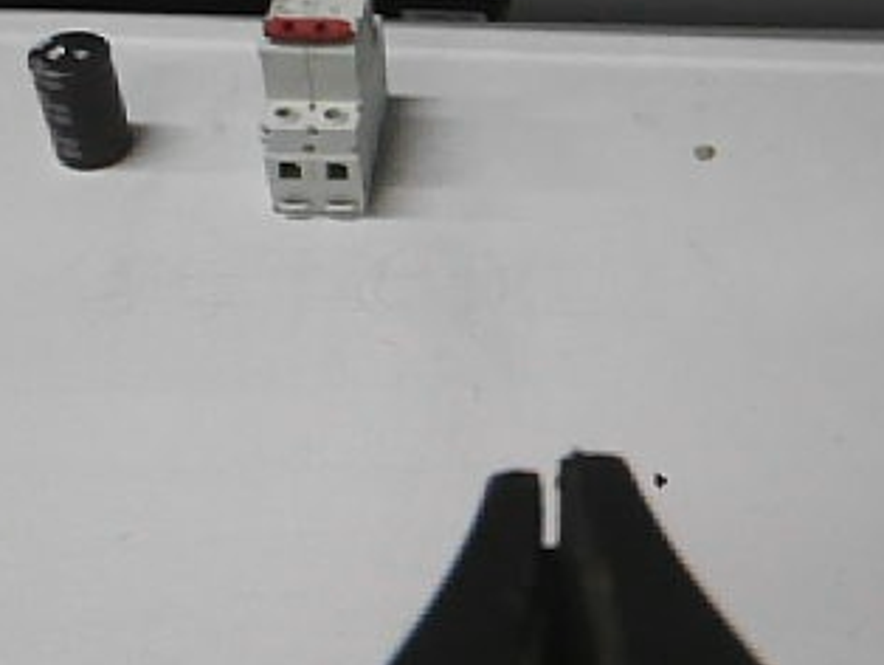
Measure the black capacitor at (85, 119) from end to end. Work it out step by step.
Real size ≈ 5.3 cm
Opposite edges: (62, 32), (98, 168)
Size in pixels = √((98 − 62)² + (168 − 32)²) = 141 px
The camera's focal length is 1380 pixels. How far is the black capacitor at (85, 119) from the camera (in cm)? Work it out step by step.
Depth = focal length × real size / size in pixels = 1380 × 5.3 / 141 = 51.9 cm
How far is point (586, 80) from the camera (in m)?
0.59
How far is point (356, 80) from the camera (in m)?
0.50
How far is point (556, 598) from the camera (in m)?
0.09
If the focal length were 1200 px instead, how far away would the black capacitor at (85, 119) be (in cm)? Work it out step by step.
Depth = focal length × real size / size in pixels = 1200 × 5.3 / 141 = 45.1 cm
